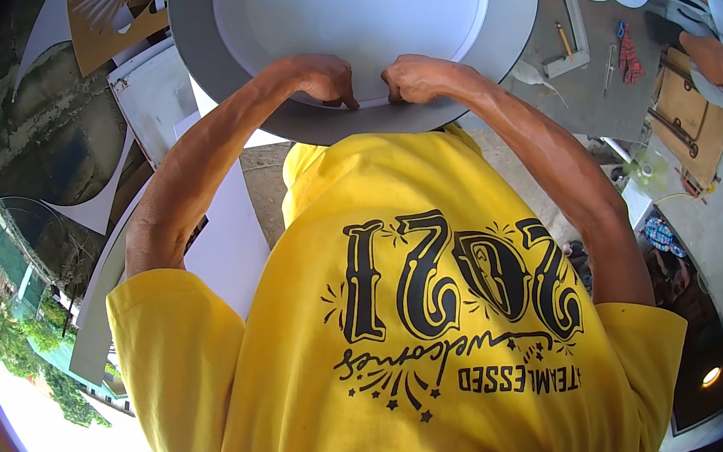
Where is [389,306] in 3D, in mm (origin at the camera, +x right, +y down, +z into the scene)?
(18, 52, 169)

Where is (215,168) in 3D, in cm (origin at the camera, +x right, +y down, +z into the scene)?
(-14.2, -5.4, 22.8)

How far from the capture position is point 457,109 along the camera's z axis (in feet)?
1.06

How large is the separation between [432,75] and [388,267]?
0.22 metres

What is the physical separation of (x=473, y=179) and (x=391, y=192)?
0.08 m

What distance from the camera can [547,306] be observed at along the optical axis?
15.7 centimetres

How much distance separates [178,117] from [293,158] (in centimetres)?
91.5

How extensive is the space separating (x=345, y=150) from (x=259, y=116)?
100 millimetres

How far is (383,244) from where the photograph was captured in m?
0.19

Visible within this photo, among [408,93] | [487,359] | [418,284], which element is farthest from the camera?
[408,93]

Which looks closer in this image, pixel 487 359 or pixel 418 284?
pixel 487 359

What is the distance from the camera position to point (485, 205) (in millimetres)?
224

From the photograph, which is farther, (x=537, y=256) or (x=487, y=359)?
(x=537, y=256)

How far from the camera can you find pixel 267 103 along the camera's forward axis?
246 mm

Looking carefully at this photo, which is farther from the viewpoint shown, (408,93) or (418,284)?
(408,93)

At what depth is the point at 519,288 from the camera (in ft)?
0.57

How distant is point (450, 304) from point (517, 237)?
88 millimetres

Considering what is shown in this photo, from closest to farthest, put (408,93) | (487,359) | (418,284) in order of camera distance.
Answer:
(487,359), (418,284), (408,93)

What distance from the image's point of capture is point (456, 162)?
25.3cm

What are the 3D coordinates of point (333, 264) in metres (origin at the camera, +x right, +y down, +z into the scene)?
(-0.020, 0.027, 0.188)

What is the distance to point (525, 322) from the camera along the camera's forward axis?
0.499 feet

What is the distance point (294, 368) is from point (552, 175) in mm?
287

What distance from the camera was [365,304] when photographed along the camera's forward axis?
168 millimetres
